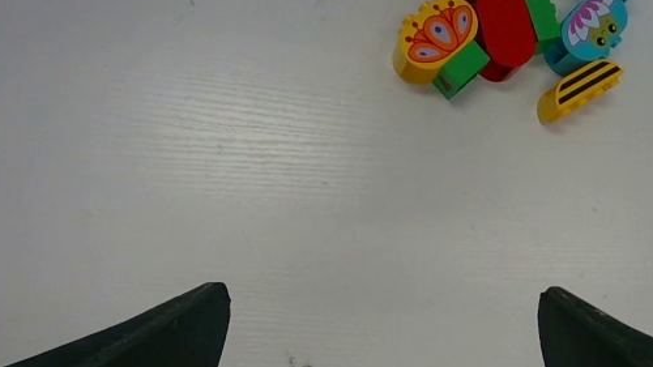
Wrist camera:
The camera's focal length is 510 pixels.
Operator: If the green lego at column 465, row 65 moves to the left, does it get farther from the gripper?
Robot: No
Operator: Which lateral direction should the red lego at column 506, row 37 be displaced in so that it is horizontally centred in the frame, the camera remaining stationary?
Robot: Left
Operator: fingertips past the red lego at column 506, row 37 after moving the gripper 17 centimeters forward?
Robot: No
